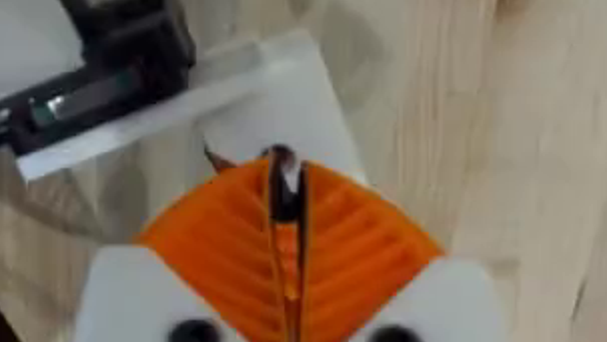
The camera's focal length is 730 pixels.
* **the holder near (227, 119) ↔ pixel (105, 59) distance:** 3.9cm
* **real distance pixel (311, 189) to pixel (165, 109):** 4.3cm
* **Euclidean pixel (73, 131)–pixel (439, 101):** 26.0cm
* **distance camera to the holder near (227, 119):** 20.4cm
* **closest to lens, pixel (73, 131) or pixel (345, 293):** pixel (345, 293)
* **pixel (105, 59) camera range:** 18.1cm
* **pixel (311, 189) camera distance:** 18.1cm
